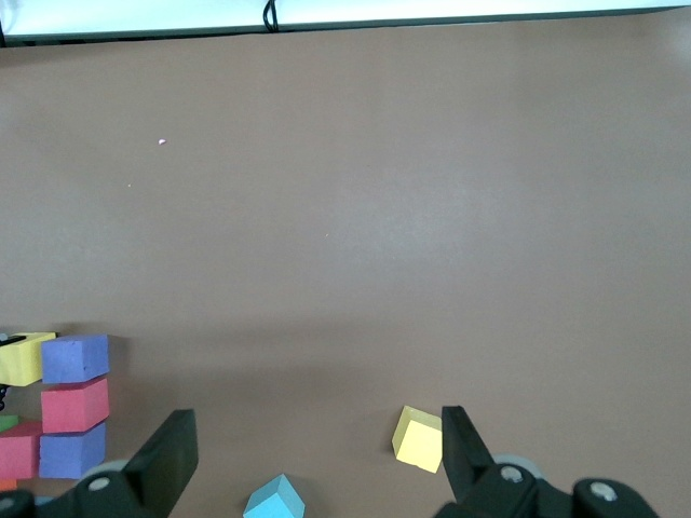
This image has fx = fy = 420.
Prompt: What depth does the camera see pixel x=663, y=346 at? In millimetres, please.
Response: I'd say 631 mm.

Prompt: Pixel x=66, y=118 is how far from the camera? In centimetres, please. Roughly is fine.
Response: Somewhere near 65 cm.

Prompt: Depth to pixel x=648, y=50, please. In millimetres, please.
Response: 631 mm or so.

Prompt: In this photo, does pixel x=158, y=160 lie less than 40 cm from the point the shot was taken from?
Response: No.

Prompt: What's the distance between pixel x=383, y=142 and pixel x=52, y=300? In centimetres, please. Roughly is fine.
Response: 57 cm or so.

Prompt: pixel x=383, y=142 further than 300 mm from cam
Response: Yes.

